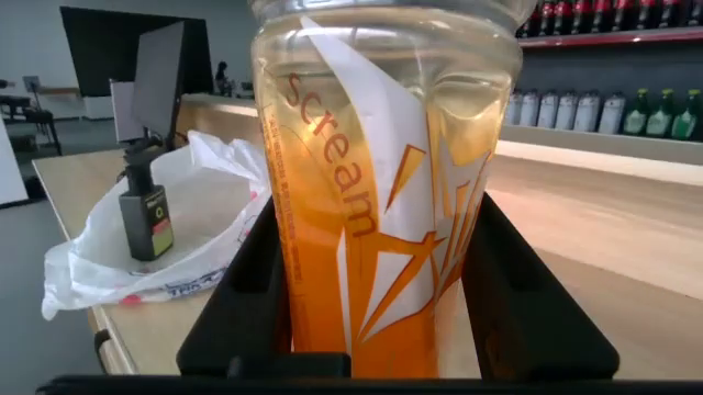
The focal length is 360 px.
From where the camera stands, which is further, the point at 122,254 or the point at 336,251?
the point at 122,254

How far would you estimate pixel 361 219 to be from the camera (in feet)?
0.252

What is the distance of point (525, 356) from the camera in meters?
0.066

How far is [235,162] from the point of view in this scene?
0.468 meters

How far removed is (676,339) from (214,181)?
0.595m

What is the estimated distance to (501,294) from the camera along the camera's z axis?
0.079 metres

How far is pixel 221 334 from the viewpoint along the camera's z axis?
0.231 ft

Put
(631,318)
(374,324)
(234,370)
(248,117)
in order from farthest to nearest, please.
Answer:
(248,117) > (631,318) > (374,324) > (234,370)

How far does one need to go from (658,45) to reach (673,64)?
0.330ft

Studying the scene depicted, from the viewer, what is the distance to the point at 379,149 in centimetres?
7.2

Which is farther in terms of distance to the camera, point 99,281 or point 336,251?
point 99,281

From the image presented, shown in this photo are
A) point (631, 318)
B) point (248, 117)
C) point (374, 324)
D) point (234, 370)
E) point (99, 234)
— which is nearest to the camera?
point (234, 370)

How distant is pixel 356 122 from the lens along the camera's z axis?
70 mm

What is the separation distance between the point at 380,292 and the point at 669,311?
1.445 feet

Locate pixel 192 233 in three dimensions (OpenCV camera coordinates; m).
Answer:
(-0.231, 0.050, 0.535)

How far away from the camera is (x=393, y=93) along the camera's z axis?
0.069 meters

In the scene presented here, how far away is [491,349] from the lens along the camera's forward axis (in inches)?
3.30

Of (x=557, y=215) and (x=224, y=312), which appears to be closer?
(x=224, y=312)

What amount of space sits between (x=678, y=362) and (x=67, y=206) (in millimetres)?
894

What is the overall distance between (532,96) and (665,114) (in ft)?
1.739

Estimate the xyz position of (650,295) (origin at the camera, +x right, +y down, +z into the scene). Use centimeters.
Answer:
(33.3, 10.6, 39.5)

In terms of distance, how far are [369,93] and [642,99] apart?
1936 mm

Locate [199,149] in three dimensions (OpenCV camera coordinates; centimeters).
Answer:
(-19.9, -6.6, 47.9)
